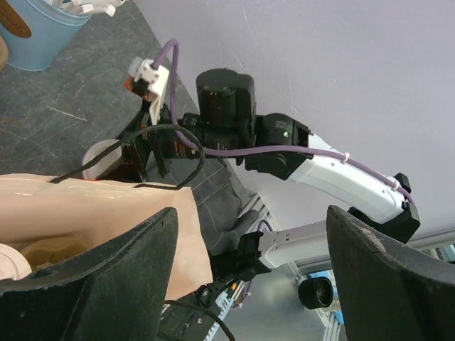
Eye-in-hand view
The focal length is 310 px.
Query: Teleop check — nudging the hand 20cm forward, would it still be short of the bag near x=13, y=209?
1. Yes
2. No
Result: 2
Query: Which way is the bag near x=13, y=209 from the fingertips, left or right, and how far?
1. right 22.3cm
2. left 22.3cm
Result: 2
